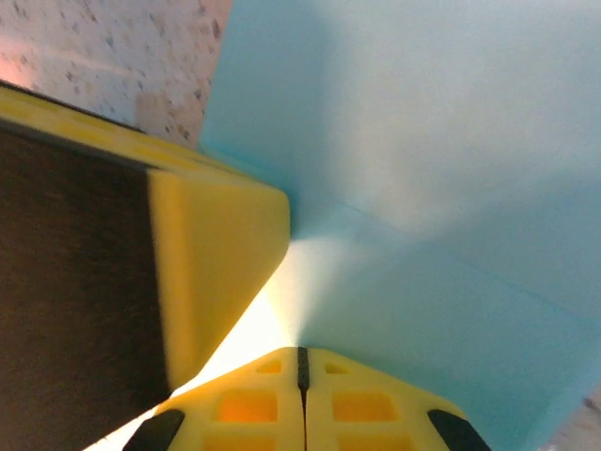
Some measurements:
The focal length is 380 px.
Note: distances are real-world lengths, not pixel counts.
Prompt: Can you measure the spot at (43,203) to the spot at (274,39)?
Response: 5.9 cm

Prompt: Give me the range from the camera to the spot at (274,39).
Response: 8.0 cm

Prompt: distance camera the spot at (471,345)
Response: 7.5 cm

